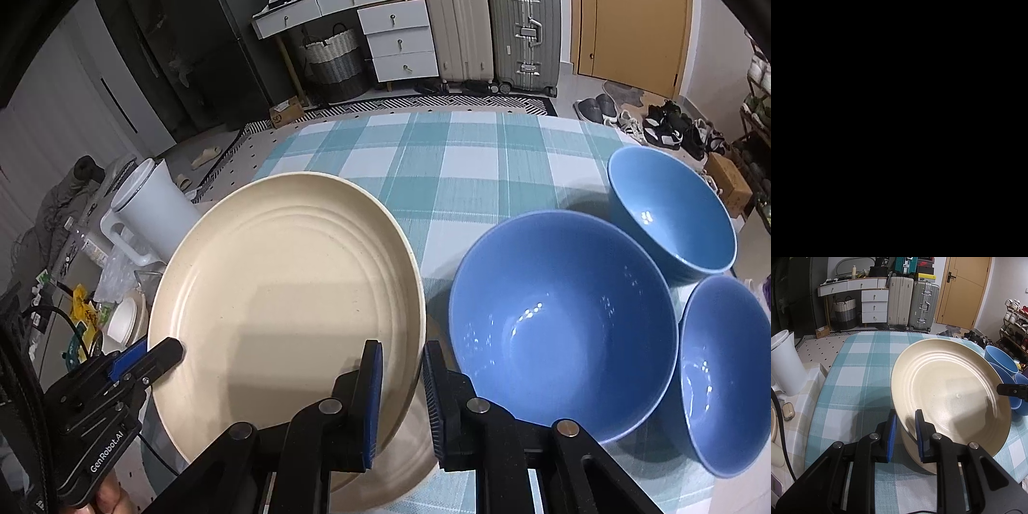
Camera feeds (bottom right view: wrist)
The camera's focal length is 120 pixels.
Give the depth of the spot at <958, 387> relative to the camera. Report lengths in cm.
Approx. 17.1 centimetres.
Checking: how far is the cream plate at <951, 395> from my camera right now in cm?
Approx. 16.3 centimetres.
Which of the spot at <819, 310> or the blue-checked table at <862, 375> is the shorter distance from the camera?
The blue-checked table at <862, 375>.
Is the gap between the camera and the spot at <941, 309> smaller than 73 centimetres?
No.
At what distance from the camera does the spot at <978, 289> appear in cm?
Approx. 137.2 centimetres.
If I'm looking through this camera, how far away is the spot at <962, 411> in cm?
Approx. 15.1 centimetres.
